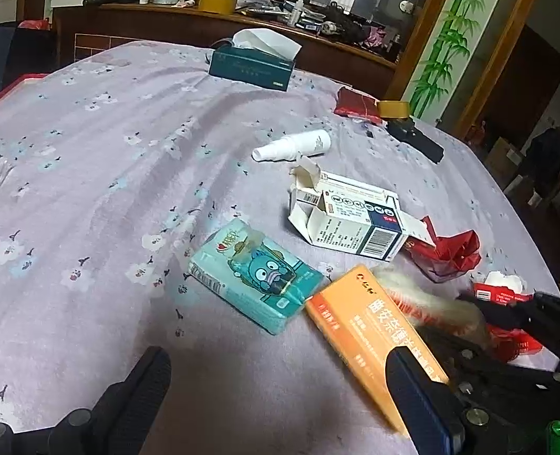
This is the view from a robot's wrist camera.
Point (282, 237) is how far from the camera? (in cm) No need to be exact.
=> The camera sees point (282, 237) at a depth of 26 centimeters.
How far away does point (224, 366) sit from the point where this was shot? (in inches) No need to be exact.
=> Point (224, 366) lies at roughly 7 inches from the camera.
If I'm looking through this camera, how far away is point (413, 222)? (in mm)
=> Point (413, 222) has a depth from the camera of 274 millimeters.
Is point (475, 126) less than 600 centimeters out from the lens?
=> yes
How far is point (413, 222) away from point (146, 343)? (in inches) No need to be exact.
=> The direct distance between point (413, 222) and point (146, 343) works out to 9 inches.
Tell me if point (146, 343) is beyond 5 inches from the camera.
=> yes
